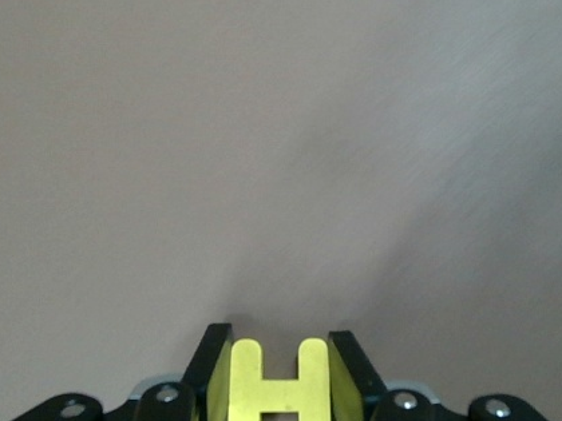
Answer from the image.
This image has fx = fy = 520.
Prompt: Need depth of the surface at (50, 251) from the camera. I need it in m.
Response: 0.180 m

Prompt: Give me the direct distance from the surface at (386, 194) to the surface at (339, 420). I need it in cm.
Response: 6.9 cm

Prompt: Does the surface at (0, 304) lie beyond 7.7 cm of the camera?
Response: yes

